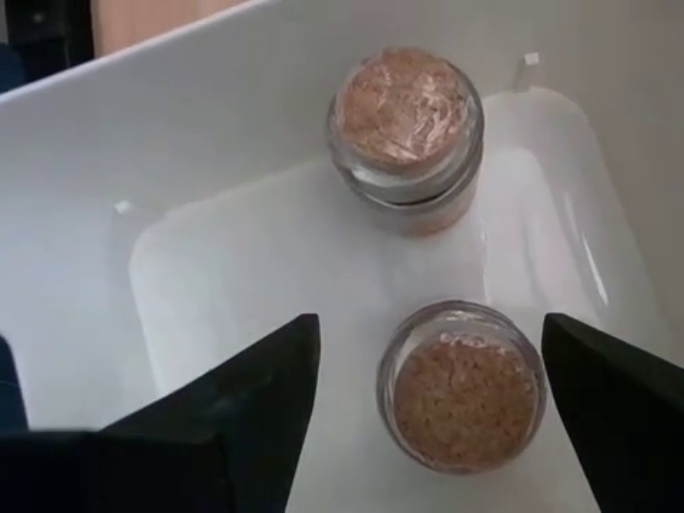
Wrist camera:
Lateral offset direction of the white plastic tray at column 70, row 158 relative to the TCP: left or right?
left
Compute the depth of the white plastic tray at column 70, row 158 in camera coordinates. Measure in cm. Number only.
12.1
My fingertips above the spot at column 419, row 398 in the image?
yes
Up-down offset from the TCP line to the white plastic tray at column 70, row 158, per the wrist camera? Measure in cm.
3.7 up
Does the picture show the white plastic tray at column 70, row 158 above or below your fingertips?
above
